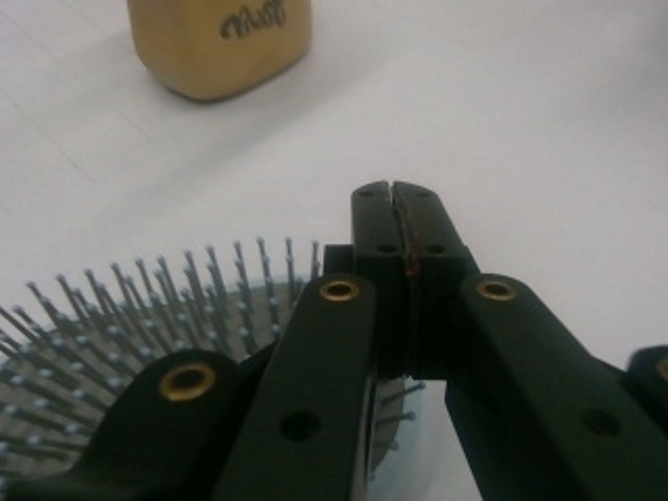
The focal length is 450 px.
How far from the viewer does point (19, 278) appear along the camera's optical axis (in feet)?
0.542

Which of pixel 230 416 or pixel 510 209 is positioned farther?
pixel 510 209

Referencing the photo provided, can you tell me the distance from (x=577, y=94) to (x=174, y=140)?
7.23 inches

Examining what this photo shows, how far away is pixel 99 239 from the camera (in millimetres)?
173

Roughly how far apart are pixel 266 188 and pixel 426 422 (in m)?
0.106

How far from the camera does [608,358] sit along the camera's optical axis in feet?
0.430

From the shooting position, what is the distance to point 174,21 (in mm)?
184

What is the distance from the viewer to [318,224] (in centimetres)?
16.9

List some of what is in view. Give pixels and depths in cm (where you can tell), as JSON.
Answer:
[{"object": "brush bristles", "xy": [82, 335]}, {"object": "tan pot", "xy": [216, 40], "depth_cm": 19.0}]

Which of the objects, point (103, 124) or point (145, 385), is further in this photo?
point (103, 124)

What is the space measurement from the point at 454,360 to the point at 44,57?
269 mm

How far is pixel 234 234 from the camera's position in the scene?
0.169m

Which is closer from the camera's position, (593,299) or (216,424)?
(216,424)

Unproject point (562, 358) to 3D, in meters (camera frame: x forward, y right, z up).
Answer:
(0.061, 0.032, -0.015)

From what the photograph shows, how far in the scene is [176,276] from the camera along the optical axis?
16.1 cm

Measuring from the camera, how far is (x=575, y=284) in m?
0.146

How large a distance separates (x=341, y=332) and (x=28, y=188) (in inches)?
7.01

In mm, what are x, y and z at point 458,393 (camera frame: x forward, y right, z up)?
(82, 23, -26)
